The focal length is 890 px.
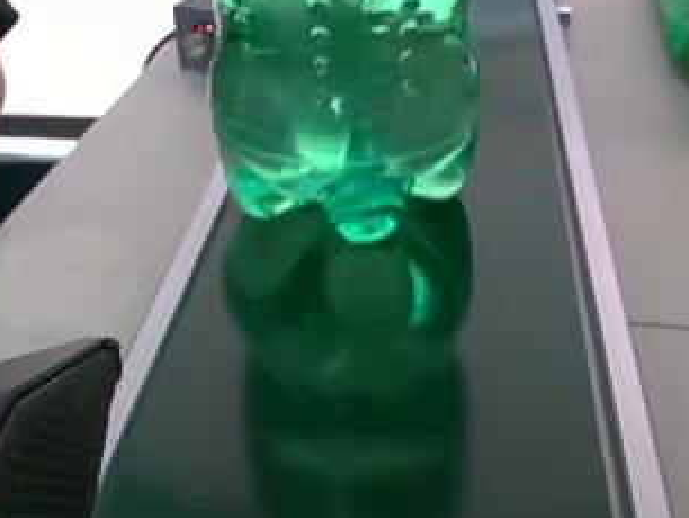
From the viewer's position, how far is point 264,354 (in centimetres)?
17.6

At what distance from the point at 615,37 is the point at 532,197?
27.8 centimetres

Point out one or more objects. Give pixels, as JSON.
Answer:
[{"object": "conveyor", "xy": [381, 483]}]

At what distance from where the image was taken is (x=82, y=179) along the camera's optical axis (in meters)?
0.374

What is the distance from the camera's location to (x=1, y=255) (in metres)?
0.330

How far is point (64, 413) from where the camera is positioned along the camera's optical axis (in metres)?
0.085

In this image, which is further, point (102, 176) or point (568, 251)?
point (102, 176)

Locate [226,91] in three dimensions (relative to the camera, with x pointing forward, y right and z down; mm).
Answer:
(207, -28, -39)

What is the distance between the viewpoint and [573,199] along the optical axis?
0.215 metres

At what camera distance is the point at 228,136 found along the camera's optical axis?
21.2 centimetres

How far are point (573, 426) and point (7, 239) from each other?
25.2 cm

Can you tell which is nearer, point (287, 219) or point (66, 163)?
point (287, 219)

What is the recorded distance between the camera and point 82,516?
88 millimetres

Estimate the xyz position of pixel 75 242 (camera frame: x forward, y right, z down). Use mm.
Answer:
(334, -101, -6)

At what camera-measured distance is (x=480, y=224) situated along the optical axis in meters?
0.212

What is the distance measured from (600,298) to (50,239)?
0.226 metres
